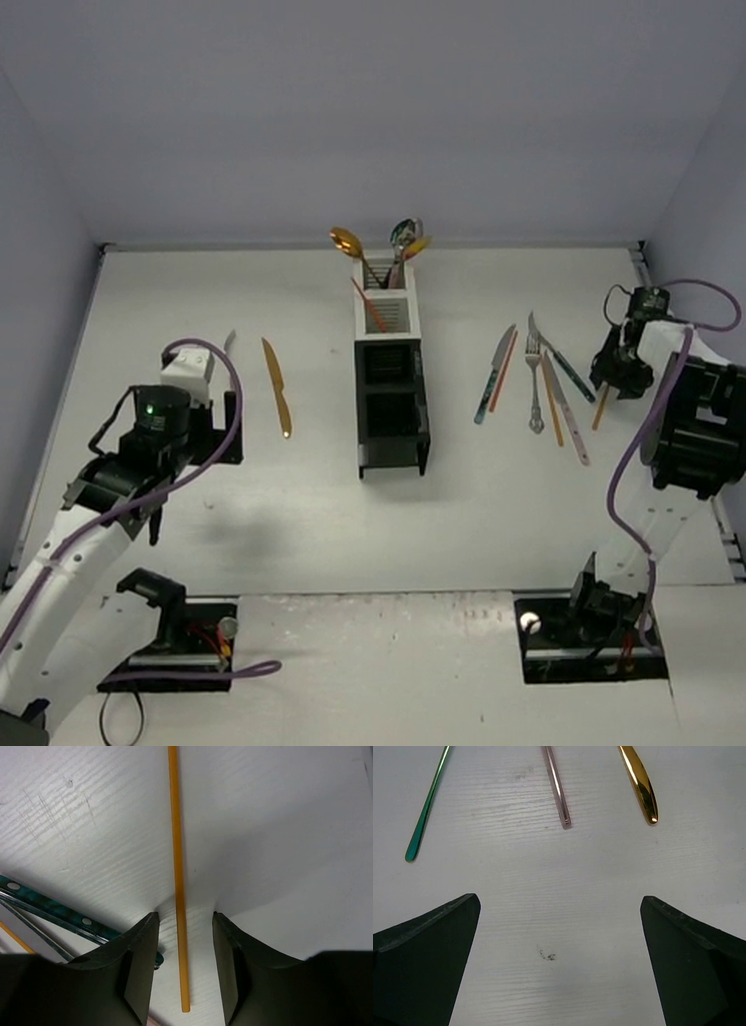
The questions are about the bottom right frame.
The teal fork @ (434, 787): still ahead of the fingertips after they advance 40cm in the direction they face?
No
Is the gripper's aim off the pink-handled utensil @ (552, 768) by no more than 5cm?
Yes
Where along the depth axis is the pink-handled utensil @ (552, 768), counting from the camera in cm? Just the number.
29.0
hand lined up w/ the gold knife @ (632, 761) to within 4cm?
No
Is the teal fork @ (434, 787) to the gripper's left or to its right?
left
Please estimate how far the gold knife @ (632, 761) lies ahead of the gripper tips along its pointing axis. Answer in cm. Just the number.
18.7
